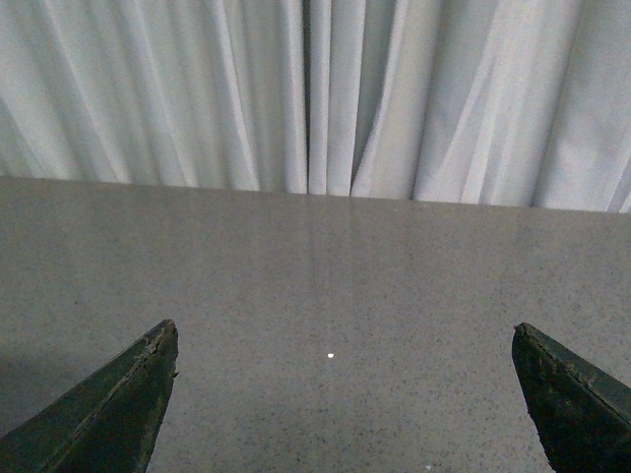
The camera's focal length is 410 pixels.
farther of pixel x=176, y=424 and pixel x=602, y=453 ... pixel x=176, y=424
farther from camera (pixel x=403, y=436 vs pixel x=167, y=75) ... pixel x=167, y=75
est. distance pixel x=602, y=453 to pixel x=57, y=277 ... 23 inches
